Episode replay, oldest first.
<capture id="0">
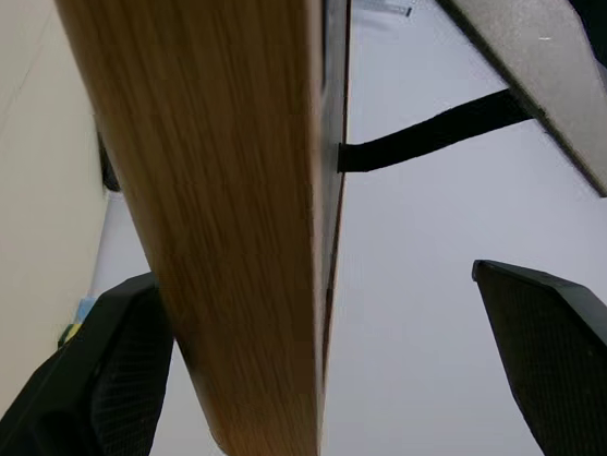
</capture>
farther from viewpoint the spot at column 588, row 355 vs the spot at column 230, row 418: the spot at column 230, row 418
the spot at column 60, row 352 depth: 2.5 in
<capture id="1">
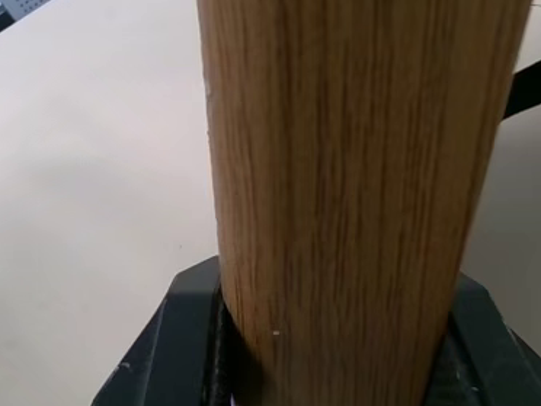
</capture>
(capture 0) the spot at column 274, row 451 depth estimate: 3.9 in
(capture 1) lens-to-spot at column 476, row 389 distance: 2.4 in
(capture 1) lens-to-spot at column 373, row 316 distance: 2.6 in
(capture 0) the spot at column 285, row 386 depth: 3.3 in
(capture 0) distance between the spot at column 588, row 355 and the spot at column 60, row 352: 3.2 in
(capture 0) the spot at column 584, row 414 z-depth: 2.6 in
